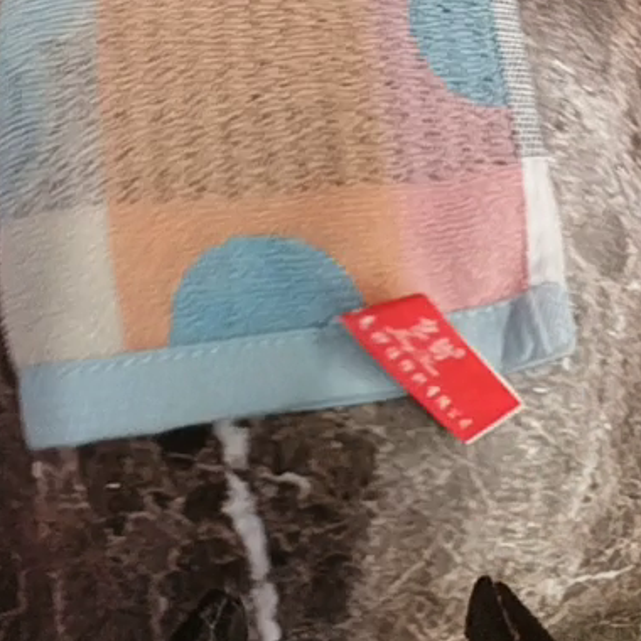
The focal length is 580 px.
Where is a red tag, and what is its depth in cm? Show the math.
Position in the image: (430, 365)
Endpoints: (404, 389), (458, 335)
Span in the image = √((458 − 404)² + (389 − 335)²) = 76 px
Physical span ≈ 1.5 cm
Distance = focal length × physical span ÷ span in the image = 580 × 1.5 ÷ 76 = 11.4 cm
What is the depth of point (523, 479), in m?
0.132
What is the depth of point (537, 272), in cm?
12.7
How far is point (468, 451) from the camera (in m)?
0.131
